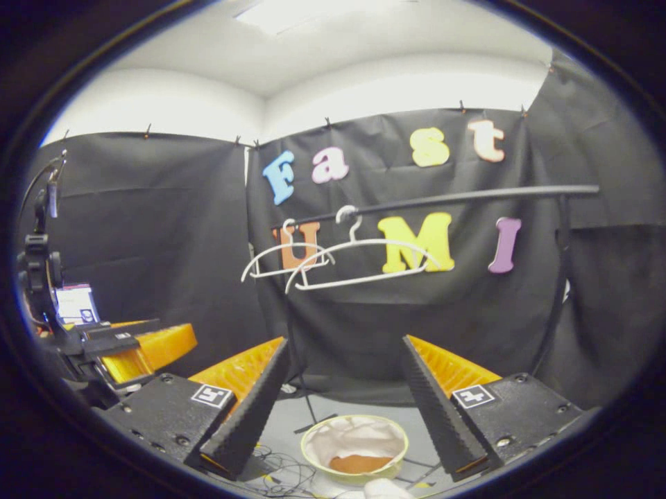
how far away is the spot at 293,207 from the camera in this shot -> The depth is 1.05 m.
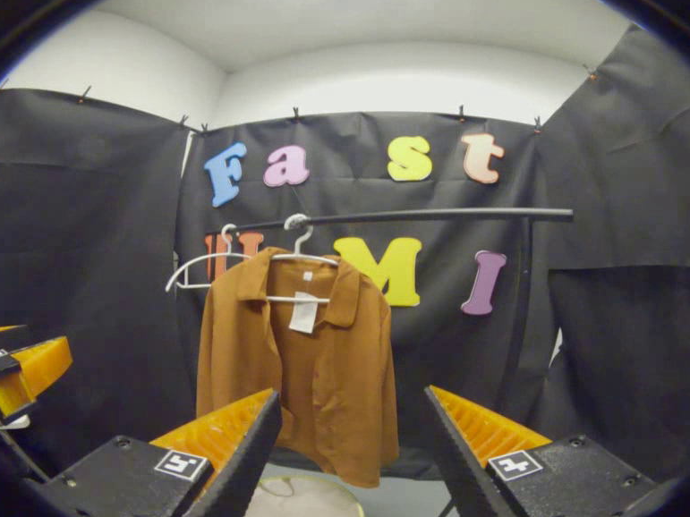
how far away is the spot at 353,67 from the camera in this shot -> The depth is 1.63 m.
